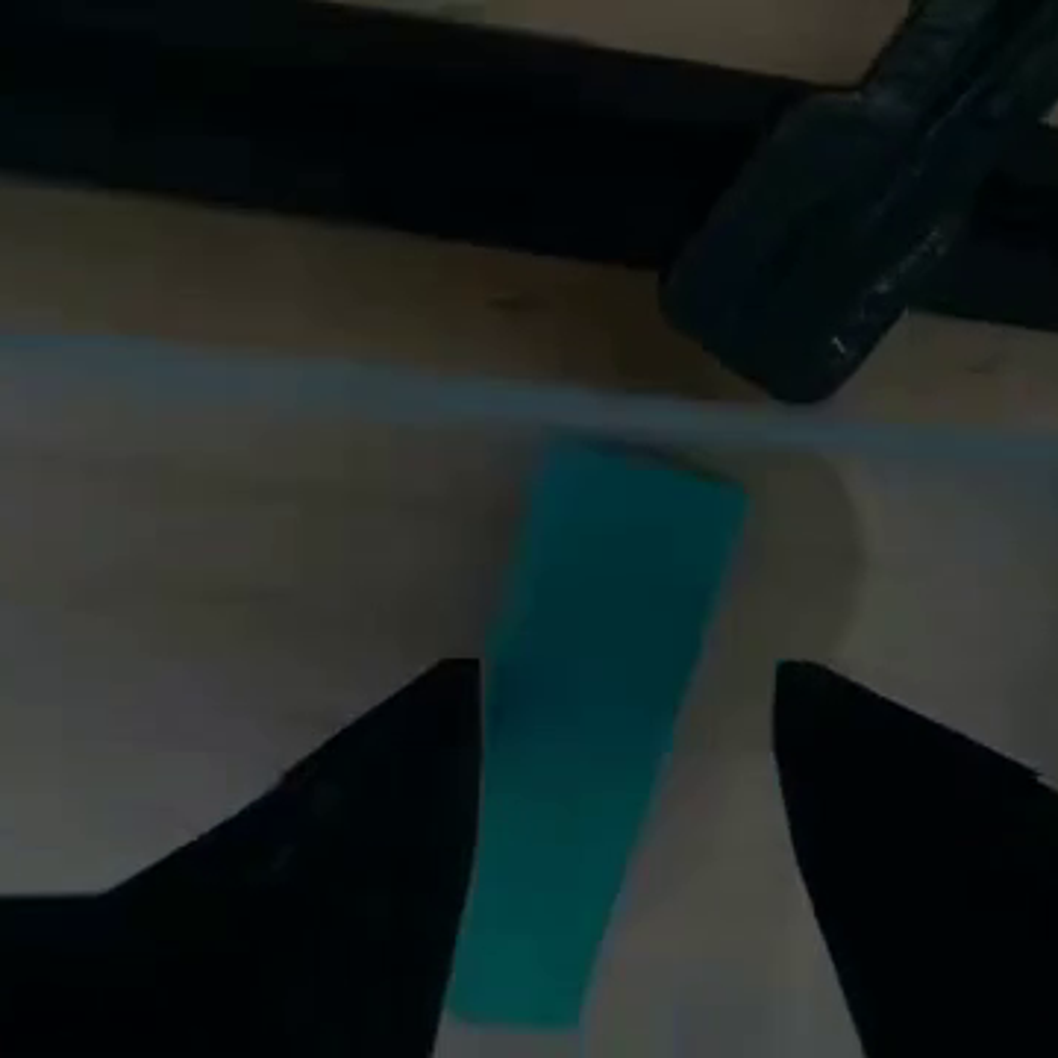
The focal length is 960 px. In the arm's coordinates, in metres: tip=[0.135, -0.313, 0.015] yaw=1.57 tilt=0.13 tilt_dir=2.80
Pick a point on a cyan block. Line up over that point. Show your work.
Cyan block: pixel (606, 680)
Spot straight below the gripper: (619, 659)
Error right in the picture ≈ -0.001 m
Error up in the picture ≈ -0.003 m
Picture right, in the arm's axes = (cos(yaw), sin(yaw)) = (cos(1.57), sin(1.57)) = (0.001, 1.000)
Picture up, in the arm's axes = (-sin(yaw), cos(yaw)) = (-1.000, 0.001)
Move = error right × picture right + error up × picture up = -0.001 × (0.001, 1.000) + (-0.003) × (-1.000, 0.001) = (0.003, -0.001) m
Goal = tip + move = (0.135, -0.313) + (0.003, -0.001) = (0.138, -0.314) m
Distance to move = √(0.003² + (-0.001)²) = 0.003 m
Lined up to begin with (within 0.02 m)? 0.003 < 0.02, so yes
